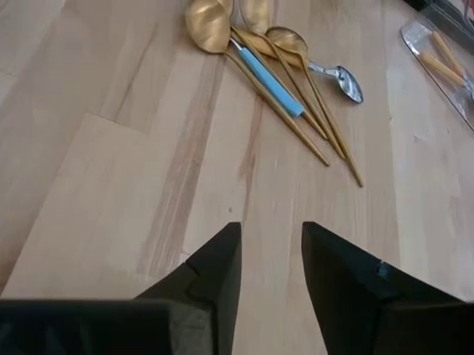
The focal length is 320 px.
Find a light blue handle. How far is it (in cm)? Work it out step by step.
Location: (293, 107)
Endpoints: (239, 51), (300, 114)
Apparent size = √((300 − 239)² + (114 − 51)²) = 88 px
Actual size ≈ 8.7 cm
Depth = focal length × actual size ÷ apparent size = 320 × 8.7 ÷ 88 = 31.6 cm
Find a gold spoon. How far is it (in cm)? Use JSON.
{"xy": [205, 14], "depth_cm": 28.6}
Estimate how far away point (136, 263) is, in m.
0.209
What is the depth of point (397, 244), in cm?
33.9
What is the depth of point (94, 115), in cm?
22.9
